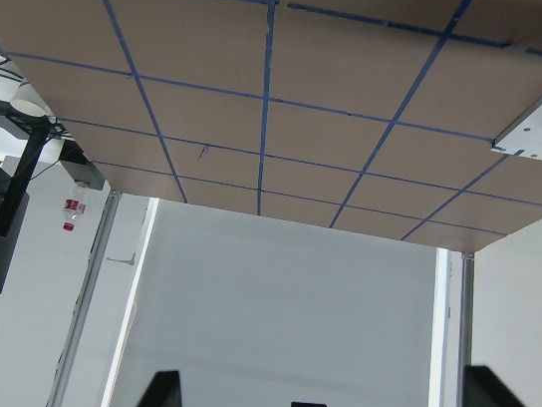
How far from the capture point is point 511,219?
1203 millimetres

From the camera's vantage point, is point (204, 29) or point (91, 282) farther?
point (91, 282)

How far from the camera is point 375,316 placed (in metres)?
2.504

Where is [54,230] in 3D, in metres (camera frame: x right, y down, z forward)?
(-1.170, 0.149, 2.536)

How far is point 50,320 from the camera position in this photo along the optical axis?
2.396 metres

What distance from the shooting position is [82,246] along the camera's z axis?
2.516 metres

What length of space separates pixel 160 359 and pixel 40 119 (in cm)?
157.6

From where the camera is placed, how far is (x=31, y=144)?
4.159ft

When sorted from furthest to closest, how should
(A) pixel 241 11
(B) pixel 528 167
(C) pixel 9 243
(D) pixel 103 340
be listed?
1. (D) pixel 103 340
2. (C) pixel 9 243
3. (B) pixel 528 167
4. (A) pixel 241 11

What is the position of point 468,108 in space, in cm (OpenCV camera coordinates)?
(33.4, -16.1, 77.6)

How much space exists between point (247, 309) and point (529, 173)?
1.807m

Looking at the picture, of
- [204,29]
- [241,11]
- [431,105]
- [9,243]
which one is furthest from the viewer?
[9,243]

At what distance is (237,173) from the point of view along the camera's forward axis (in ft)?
3.968

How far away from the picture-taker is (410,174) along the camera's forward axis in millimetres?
1047

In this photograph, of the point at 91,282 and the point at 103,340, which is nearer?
the point at 91,282

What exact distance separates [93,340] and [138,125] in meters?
1.760

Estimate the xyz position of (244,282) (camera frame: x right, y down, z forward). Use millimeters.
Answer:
(-145, 436, 2548)

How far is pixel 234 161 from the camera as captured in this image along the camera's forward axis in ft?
3.751

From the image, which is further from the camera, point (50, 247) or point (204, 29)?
point (50, 247)

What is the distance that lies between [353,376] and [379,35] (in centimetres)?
211.5

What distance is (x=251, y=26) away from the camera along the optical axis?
680 millimetres

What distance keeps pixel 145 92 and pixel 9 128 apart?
626 millimetres

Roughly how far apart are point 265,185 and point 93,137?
0.446 meters
